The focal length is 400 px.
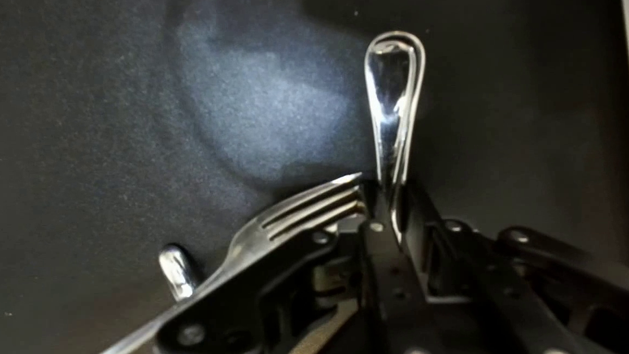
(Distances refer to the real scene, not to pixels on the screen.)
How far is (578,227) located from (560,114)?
52 millimetres

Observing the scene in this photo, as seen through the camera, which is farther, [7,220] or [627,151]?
[7,220]

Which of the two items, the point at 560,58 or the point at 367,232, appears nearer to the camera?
the point at 367,232

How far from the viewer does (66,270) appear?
197 millimetres

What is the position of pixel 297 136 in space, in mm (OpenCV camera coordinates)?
(-7, -17, 170)

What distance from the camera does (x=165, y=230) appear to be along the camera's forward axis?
18.7 cm

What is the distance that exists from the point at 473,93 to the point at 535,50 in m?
0.027

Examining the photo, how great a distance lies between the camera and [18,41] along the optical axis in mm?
168

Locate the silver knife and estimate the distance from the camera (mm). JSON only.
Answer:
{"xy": [390, 96], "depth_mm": 158}

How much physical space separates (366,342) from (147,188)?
134mm

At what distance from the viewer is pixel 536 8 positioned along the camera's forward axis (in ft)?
0.489

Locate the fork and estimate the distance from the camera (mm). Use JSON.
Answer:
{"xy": [251, 240], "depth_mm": 179}

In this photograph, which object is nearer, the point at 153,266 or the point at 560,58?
the point at 560,58

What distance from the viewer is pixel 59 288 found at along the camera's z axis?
7.90 inches

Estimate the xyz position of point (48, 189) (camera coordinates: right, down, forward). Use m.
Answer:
(-0.122, 0.006, 0.186)

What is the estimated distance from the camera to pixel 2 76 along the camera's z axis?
0.172 meters

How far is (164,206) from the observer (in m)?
0.184

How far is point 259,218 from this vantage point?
0.181 m

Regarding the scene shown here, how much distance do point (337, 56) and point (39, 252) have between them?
0.169 meters
